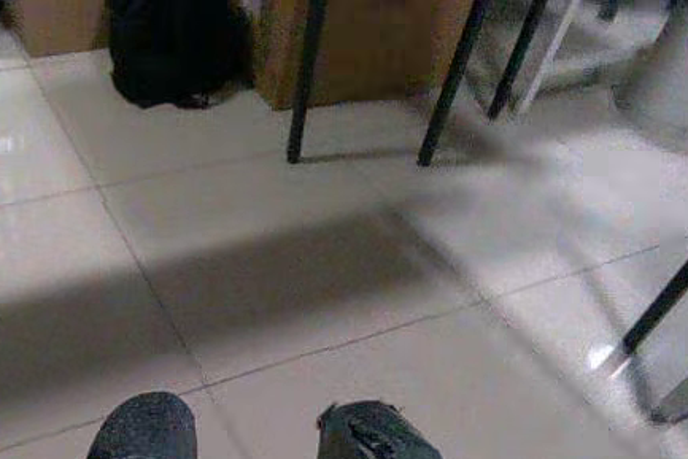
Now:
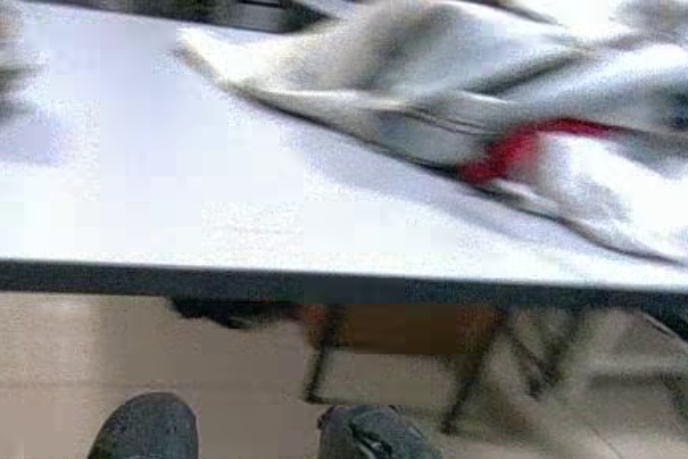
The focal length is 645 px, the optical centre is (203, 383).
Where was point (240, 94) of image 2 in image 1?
out of view
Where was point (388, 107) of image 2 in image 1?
out of view
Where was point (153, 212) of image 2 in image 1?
out of view
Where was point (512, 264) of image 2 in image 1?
out of view
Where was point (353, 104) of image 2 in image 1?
out of view
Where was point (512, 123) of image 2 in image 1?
out of view
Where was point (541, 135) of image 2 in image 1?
out of view
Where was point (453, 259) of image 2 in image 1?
out of view
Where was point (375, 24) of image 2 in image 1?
out of view
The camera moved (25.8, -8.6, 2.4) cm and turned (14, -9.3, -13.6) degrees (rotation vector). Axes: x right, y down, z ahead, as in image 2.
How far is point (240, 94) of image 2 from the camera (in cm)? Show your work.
Same point in image 1: out of view, so can't triangulate
Depth: about 51.0 cm
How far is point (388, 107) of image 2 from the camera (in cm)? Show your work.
Same point in image 1: out of view, so can't triangulate
Depth: about 41.8 cm
